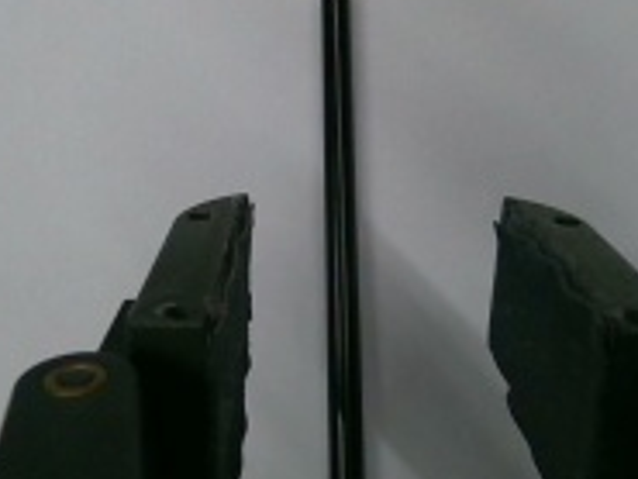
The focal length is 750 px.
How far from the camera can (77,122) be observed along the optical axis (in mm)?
147

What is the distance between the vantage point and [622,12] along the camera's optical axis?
0.468 feet

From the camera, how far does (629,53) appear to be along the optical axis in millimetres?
141

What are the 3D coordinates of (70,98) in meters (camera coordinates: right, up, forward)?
(-0.050, 0.029, 0.149)

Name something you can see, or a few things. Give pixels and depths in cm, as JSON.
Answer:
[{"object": "brush", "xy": [339, 239], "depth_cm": 13.5}]

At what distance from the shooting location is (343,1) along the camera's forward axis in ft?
0.479

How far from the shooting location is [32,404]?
2.58 inches

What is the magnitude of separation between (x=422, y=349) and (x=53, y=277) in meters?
0.069

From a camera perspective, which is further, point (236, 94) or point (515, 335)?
point (236, 94)

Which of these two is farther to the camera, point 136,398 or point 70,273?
point 70,273

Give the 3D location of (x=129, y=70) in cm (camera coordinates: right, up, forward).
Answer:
(-3.8, 3.4, 14.9)

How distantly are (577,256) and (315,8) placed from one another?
0.280ft

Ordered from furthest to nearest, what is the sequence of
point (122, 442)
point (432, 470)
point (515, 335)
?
point (432, 470)
point (515, 335)
point (122, 442)

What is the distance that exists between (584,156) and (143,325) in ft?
0.311

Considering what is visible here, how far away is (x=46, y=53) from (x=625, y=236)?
0.118 meters

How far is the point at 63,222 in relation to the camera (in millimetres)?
142

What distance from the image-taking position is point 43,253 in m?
0.141

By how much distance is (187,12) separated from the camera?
0.151 m
